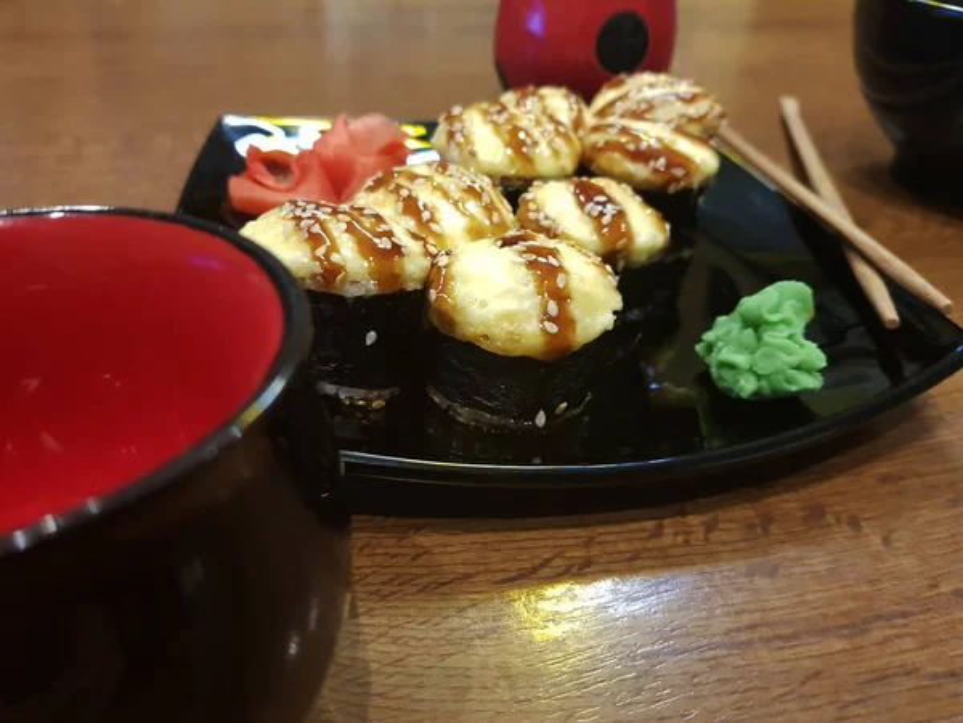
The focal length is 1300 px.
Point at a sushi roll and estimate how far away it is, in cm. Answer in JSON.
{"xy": [352, 293], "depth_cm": 37.2}
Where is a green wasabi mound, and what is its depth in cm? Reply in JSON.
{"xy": [764, 346], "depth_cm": 37.6}
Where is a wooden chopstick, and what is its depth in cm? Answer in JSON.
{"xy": [840, 206], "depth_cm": 46.7}
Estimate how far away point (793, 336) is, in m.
0.38
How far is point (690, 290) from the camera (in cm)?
43.5
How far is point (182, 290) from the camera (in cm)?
27.3
